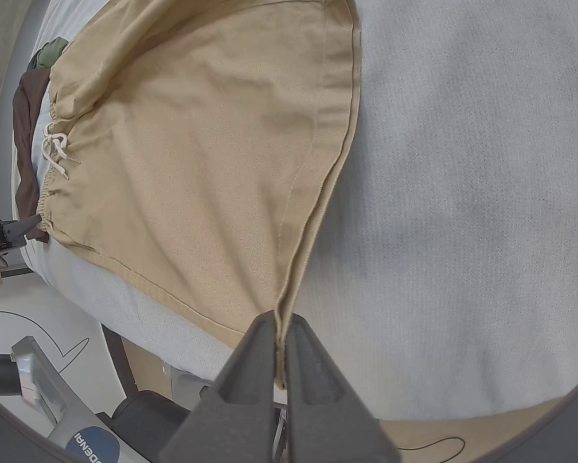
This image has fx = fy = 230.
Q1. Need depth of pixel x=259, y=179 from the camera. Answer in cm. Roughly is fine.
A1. 15 centimeters

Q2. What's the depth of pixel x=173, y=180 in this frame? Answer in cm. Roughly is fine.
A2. 18 centimeters

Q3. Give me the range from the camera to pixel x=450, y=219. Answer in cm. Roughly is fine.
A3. 12 centimeters

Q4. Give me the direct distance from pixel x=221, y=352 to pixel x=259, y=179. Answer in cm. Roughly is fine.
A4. 17 centimeters

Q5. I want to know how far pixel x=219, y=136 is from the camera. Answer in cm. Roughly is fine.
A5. 16 centimeters

